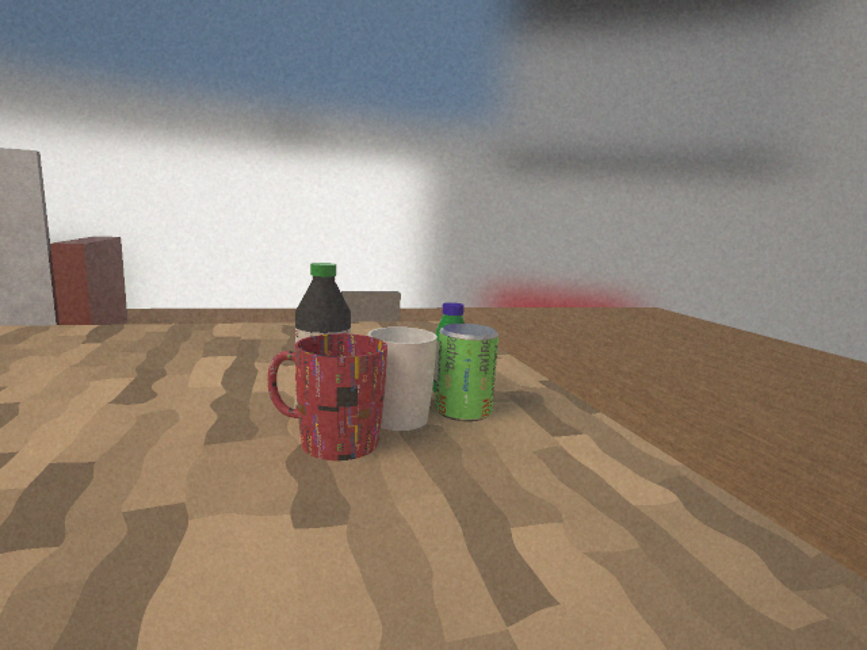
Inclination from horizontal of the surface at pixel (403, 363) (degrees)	89 deg
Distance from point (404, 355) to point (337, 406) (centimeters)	10 centimetres
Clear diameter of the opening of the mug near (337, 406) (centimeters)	9 centimetres
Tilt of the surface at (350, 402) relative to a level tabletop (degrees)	87 deg
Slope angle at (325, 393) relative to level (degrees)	88 deg
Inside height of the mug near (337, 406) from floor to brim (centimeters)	10 centimetres
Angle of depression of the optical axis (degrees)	13 deg
